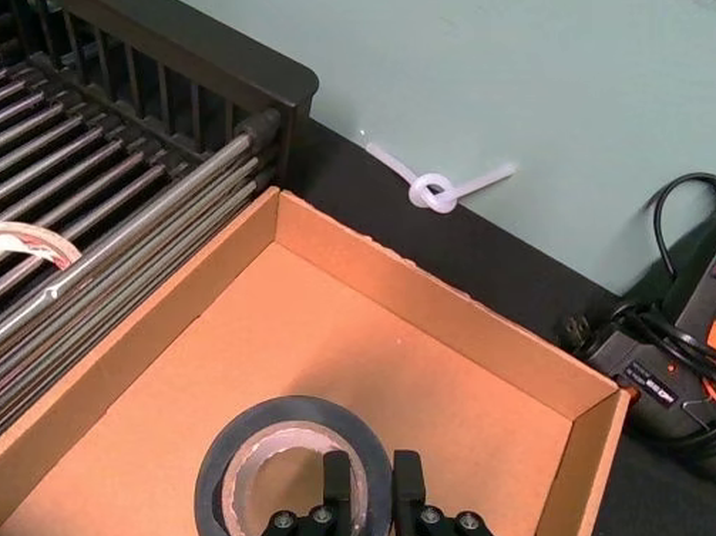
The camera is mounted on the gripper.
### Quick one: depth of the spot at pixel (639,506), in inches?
10.3

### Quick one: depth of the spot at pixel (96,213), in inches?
11.6

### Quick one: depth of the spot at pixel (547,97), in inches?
11.6

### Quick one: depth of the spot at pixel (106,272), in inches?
8.5

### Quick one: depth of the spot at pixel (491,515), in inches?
9.7

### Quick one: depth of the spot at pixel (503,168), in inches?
13.1

